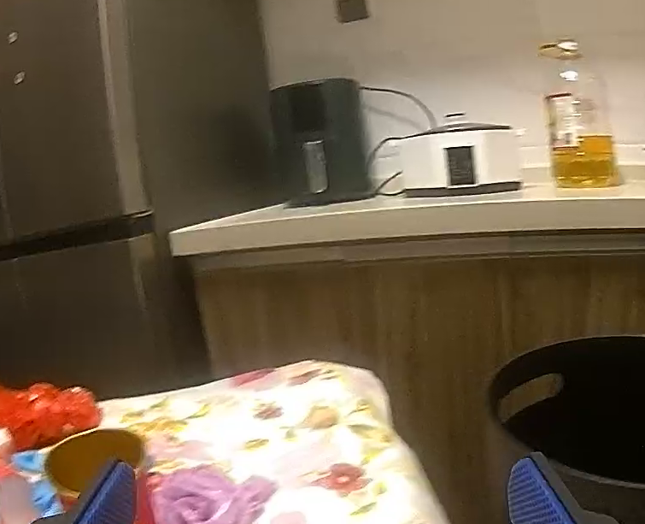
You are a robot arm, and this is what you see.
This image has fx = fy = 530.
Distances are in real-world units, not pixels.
straight-line distance point (x=49, y=477) to point (x=536, y=409):
0.36 m
excess range of point (x=536, y=409) relative to point (x=49, y=477):
0.16 m
closest to lens, point (x=373, y=126) or point (x=593, y=178):
point (x=593, y=178)
point (x=277, y=311) distance to camera:
1.00 m
point (x=562, y=20) camera distance:
1.19 m
point (x=577, y=220) distance from viewpoint:
0.76 m
point-to-point distance point (x=277, y=311)–point (x=593, y=178):
0.74 m
